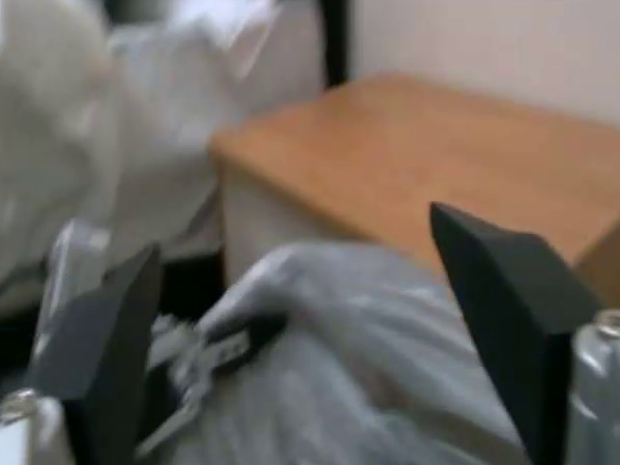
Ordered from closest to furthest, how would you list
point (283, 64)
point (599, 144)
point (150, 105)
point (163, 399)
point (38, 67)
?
point (163, 399), point (38, 67), point (599, 144), point (150, 105), point (283, 64)

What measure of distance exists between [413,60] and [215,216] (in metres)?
0.337

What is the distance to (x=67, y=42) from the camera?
0.456 m

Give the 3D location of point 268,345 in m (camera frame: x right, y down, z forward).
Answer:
(-0.027, 0.053, 0.323)

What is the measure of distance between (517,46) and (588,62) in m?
0.082

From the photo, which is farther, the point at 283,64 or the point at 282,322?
the point at 283,64

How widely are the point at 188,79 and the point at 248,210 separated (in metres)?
0.183

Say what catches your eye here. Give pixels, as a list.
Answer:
- grey bag (348, 426)

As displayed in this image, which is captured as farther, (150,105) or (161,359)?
(150,105)

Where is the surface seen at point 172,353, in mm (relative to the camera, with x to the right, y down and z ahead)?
(-80, 52, 289)

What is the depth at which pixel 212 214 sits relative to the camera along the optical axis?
68.8 centimetres

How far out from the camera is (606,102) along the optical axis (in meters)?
0.573

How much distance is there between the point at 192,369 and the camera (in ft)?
0.966

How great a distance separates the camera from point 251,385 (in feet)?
1.013

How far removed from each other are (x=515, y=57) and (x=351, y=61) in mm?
279

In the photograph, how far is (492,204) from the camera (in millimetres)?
450

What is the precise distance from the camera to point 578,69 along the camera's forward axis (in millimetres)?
585

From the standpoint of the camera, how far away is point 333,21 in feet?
2.668
